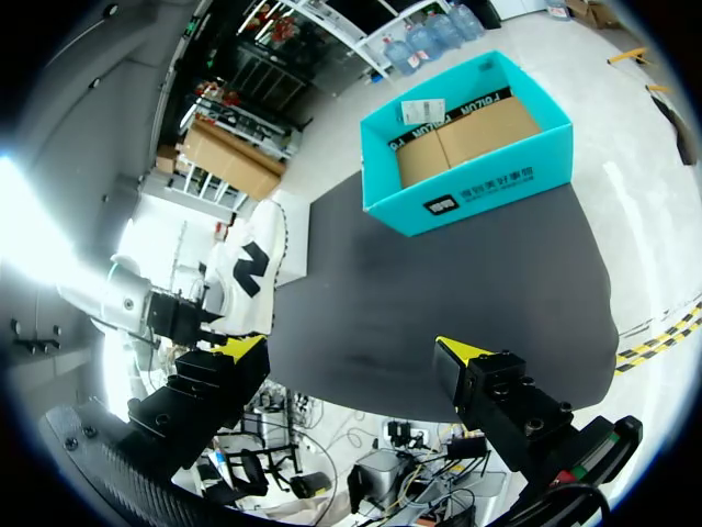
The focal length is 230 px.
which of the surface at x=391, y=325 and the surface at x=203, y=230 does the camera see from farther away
surface at x=203, y=230
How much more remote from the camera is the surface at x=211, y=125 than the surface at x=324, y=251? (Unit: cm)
181.1
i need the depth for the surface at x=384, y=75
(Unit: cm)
208.2
